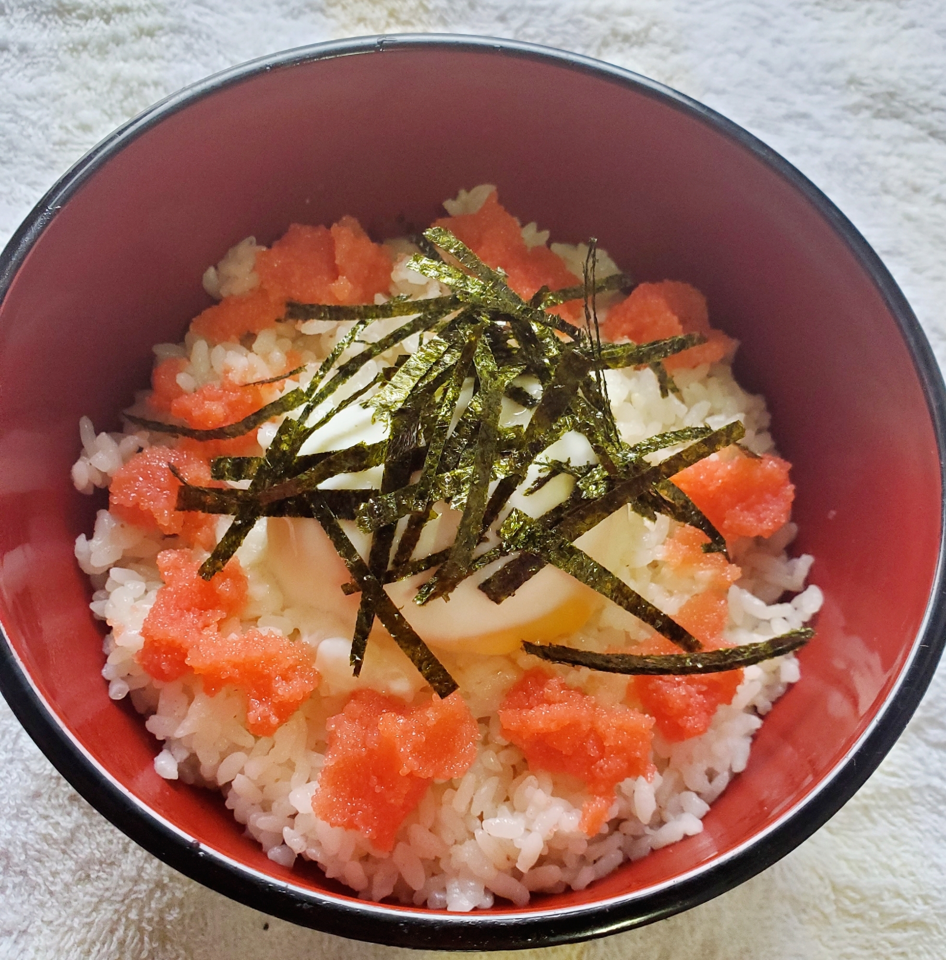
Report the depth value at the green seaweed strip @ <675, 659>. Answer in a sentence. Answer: The green seaweed strip @ <675, 659> appears at a camera distance of 20.9 centimetres.
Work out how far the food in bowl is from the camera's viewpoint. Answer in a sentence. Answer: Measured from the camera, the food in bowl is 20.9 centimetres away.
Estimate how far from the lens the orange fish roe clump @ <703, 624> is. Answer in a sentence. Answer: The picture puts the orange fish roe clump @ <703, 624> at a depth of 22.1 centimetres.
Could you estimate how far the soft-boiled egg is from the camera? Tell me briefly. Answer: The soft-boiled egg is at a depth of 21.3 centimetres.
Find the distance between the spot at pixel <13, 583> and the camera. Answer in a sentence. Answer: From the look of it, the spot at pixel <13, 583> is 20.3 centimetres from the camera.
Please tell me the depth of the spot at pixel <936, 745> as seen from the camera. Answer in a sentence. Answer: In this image, the depth of the spot at pixel <936, 745> is roughly 25.0 centimetres.
